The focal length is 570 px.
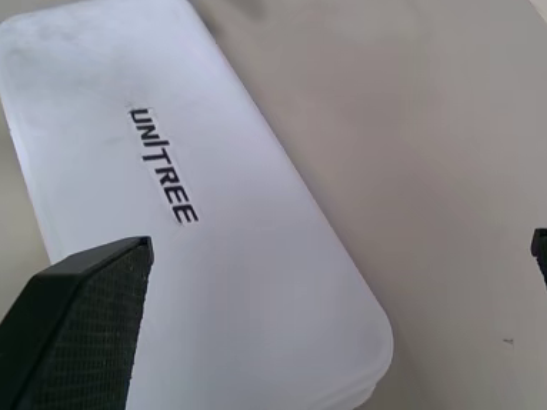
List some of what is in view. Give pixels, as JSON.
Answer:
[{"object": "case", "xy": [186, 276]}]

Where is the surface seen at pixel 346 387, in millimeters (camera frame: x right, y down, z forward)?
(20, 49, 150)

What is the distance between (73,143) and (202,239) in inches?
2.05

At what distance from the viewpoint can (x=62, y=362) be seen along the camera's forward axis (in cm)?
6.6

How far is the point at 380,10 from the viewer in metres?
0.275

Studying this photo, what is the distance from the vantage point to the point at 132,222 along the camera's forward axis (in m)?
0.164

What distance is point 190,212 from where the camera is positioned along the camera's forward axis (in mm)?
169

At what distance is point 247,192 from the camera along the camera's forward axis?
6.99 inches

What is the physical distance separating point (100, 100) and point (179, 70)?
31 millimetres

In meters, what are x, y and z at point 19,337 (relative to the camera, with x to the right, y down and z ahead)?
(-0.029, 0.015, 0.065)

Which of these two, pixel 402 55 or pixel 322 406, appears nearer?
pixel 322 406

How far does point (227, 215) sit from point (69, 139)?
55mm

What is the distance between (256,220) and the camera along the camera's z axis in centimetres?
17.2

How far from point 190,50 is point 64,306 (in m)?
0.157

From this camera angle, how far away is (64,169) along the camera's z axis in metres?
0.171

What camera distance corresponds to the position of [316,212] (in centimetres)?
18.1
